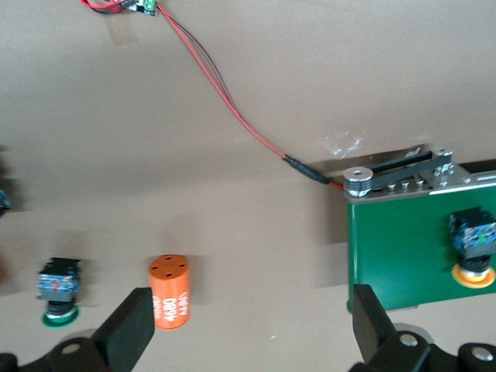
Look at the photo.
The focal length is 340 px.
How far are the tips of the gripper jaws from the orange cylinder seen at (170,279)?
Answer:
24.9 centimetres
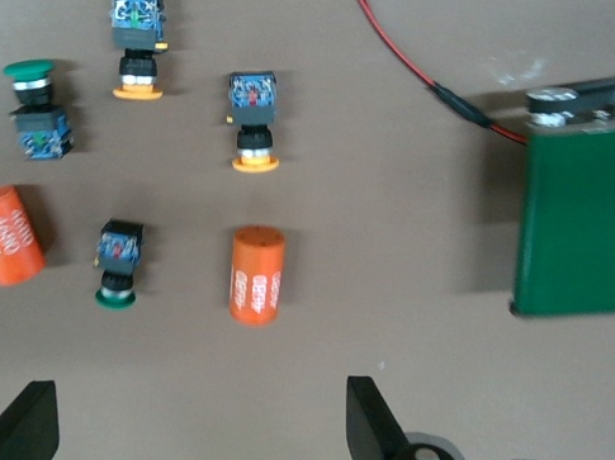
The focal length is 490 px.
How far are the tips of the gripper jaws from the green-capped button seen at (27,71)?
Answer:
31.2 centimetres
